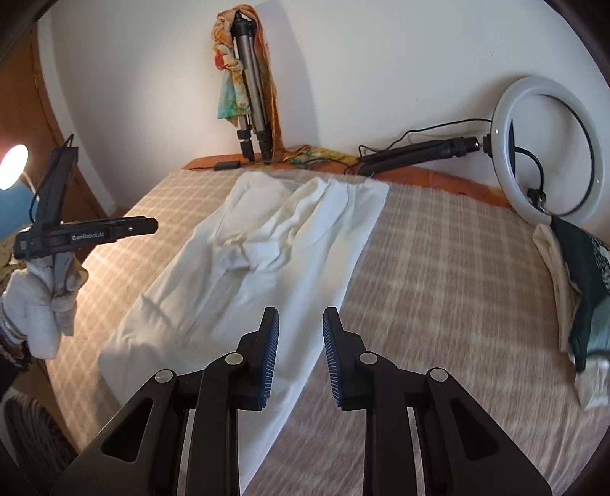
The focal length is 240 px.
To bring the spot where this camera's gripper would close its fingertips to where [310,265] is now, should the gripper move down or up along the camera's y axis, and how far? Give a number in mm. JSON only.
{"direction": "up", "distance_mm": 25}

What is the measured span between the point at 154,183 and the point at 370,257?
36.77 inches

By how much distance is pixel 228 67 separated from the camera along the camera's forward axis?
28.8 centimetres

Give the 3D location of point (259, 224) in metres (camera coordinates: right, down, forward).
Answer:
(-0.052, -0.037, 0.295)

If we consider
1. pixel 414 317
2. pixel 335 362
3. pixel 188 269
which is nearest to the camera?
pixel 335 362

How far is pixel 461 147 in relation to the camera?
26.3 centimetres

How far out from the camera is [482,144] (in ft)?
0.83

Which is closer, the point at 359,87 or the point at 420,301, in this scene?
the point at 420,301

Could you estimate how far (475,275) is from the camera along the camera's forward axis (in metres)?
0.20

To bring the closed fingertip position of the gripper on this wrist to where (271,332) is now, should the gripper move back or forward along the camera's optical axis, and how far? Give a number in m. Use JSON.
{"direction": "back", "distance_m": 0.036}

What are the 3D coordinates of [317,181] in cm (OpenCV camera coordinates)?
(2.1, -8.5, 26.8)

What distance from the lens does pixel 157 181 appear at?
791 mm

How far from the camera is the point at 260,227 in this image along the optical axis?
280 millimetres

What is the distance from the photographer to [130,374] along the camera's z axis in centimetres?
17.5

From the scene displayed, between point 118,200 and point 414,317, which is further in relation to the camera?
point 118,200

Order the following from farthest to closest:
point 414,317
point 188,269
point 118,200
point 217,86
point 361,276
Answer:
point 118,200, point 217,86, point 188,269, point 361,276, point 414,317

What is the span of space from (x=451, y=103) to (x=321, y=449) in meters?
0.46

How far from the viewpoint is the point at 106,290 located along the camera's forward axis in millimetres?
280

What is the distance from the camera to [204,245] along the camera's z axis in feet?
0.93

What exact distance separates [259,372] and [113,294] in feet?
1.10

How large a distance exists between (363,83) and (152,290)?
1.437 feet

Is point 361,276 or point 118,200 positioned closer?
point 361,276

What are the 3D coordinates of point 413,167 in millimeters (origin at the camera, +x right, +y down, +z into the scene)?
(201, -152, 364)

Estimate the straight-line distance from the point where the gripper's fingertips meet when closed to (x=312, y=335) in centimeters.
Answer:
7.0

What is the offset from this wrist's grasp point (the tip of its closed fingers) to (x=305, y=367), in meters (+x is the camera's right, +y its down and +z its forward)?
(0.004, 0.055, 0.043)

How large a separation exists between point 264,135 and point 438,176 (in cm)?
32.4

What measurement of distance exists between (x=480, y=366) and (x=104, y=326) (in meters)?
0.43
